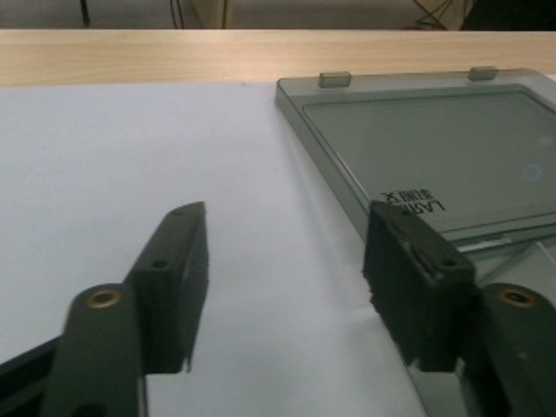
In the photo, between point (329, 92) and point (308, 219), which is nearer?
point (308, 219)

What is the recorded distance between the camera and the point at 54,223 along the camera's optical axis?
15.3 centimetres

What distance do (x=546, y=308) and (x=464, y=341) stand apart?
0.014 metres

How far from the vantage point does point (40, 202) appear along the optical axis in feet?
0.514

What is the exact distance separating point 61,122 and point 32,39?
0.410 ft

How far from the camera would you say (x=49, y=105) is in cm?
19.1

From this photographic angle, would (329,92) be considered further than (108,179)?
Yes

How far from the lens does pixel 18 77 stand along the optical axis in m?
0.234

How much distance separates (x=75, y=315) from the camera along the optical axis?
61 mm

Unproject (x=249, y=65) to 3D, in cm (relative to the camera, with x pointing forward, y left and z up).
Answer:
(28.6, 2.2, 10.9)

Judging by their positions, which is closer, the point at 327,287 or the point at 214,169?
the point at 327,287

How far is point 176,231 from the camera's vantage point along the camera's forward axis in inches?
3.25

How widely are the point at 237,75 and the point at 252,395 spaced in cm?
22.1

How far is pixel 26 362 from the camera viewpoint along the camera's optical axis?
5.7 centimetres

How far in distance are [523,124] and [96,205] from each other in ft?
0.857

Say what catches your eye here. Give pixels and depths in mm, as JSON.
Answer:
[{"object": "lid", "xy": [456, 152], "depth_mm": 223}]

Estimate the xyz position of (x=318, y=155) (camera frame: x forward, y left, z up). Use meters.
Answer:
(0.199, -0.021, 0.028)

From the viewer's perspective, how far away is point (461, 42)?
36.9cm
